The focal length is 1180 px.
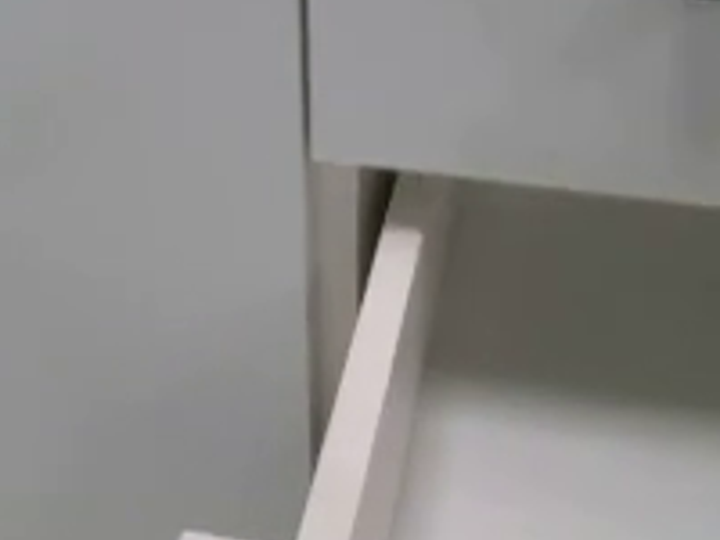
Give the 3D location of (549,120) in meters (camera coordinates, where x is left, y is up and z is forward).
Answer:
(-0.073, 0.058, 0.465)

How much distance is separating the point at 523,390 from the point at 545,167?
18.0cm

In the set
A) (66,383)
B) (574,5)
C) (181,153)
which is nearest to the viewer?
(574,5)

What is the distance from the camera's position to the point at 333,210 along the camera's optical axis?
1.669 feet

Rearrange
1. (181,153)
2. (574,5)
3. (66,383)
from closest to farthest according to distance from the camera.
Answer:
(574,5)
(181,153)
(66,383)

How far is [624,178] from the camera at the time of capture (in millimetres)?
474

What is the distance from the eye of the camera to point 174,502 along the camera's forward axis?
25.79 inches

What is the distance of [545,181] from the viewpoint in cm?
48.2

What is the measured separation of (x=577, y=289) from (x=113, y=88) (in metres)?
0.306

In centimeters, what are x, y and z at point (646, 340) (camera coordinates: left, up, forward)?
(-15.5, -3.9, 65.1)

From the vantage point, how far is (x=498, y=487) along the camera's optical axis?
1.902 feet

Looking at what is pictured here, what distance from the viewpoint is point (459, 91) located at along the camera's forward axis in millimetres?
463

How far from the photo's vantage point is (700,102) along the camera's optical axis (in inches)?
17.66

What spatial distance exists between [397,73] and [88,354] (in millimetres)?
233

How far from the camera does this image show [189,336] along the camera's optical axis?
571 millimetres

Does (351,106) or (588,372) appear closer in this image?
(351,106)

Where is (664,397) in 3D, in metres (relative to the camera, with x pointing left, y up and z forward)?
(-0.158, -0.067, 0.622)

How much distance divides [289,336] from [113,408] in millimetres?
118

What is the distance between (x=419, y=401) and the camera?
612 millimetres

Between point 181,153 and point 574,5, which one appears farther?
point 181,153

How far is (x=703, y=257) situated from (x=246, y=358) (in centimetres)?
28.8

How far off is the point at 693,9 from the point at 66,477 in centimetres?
42.1
